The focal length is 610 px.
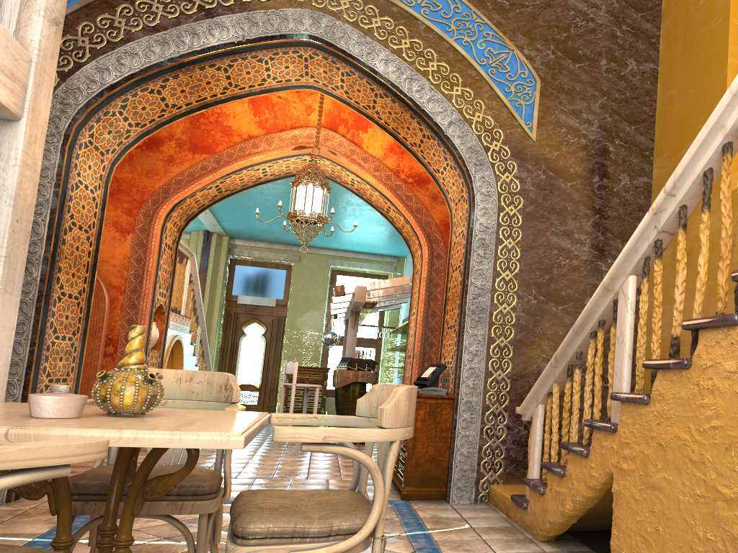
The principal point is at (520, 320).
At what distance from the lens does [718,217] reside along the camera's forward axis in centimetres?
569

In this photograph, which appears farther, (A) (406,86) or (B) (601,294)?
(A) (406,86)

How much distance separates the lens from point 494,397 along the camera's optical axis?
6.23m

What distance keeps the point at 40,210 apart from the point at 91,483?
358 centimetres

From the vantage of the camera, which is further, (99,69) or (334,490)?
(99,69)

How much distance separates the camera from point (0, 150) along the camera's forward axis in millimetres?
3314

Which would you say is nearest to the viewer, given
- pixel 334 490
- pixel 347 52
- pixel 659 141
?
pixel 334 490

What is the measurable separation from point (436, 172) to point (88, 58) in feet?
11.0

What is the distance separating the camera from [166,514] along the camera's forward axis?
2.75m

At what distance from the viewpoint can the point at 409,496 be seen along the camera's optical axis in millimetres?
5985

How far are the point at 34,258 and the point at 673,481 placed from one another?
5318 millimetres

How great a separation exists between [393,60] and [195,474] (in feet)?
14.8

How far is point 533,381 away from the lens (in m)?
6.37

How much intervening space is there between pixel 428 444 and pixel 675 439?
3.50m

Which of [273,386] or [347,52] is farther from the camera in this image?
[273,386]

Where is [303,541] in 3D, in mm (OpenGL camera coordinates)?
(-762, -806, -2234)

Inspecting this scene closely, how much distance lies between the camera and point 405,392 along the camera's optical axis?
8.05 ft

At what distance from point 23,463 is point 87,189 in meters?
5.54

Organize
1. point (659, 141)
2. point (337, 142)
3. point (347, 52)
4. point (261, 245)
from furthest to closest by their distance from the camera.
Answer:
1. point (261, 245)
2. point (337, 142)
3. point (659, 141)
4. point (347, 52)

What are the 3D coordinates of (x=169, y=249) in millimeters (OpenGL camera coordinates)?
(-5032, 1023, -8844)

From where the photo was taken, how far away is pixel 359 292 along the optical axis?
9.86m

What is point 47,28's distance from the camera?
348cm

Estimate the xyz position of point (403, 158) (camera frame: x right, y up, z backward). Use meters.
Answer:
(-1.77, 2.46, -9.31)
